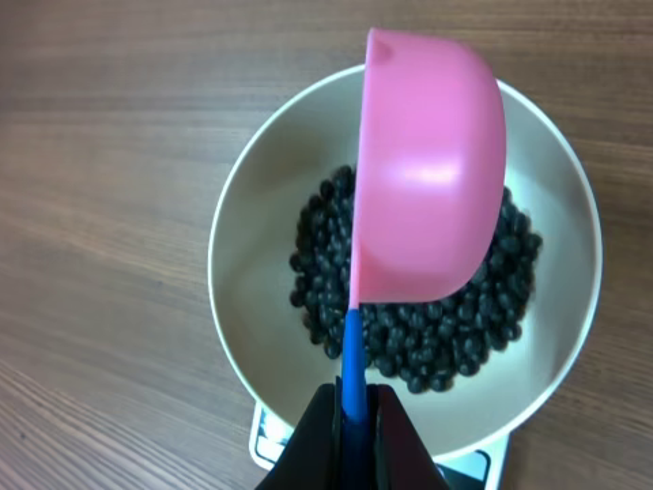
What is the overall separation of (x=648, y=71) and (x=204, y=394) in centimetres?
35.5

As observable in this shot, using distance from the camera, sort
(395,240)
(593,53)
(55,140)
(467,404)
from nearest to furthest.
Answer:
(395,240), (467,404), (593,53), (55,140)

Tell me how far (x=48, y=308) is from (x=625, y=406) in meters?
0.453

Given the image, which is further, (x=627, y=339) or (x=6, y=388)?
(x=6, y=388)

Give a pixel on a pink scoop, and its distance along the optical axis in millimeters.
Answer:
(429,177), 99 millimeters

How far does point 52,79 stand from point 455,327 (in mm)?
467

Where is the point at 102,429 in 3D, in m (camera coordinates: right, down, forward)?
(-0.180, 0.149, 0.368)

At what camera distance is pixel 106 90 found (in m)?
0.423

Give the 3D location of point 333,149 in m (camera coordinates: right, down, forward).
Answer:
(0.005, -0.053, 0.243)

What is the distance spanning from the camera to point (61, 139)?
1.442 feet

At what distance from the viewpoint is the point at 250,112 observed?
349 millimetres

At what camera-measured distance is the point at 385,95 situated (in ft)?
0.327

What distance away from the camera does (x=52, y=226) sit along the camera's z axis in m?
0.428

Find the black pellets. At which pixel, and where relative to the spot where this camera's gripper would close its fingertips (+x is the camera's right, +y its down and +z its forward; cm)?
[450, 339], offset (5.6, 1.2, 12.1)

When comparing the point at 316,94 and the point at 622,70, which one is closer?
the point at 316,94

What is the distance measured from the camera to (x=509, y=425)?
0.494ft

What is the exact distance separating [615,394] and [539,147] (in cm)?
14.5

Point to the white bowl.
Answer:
(238, 223)

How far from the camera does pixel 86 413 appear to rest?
1.241ft

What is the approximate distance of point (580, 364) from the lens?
231 millimetres
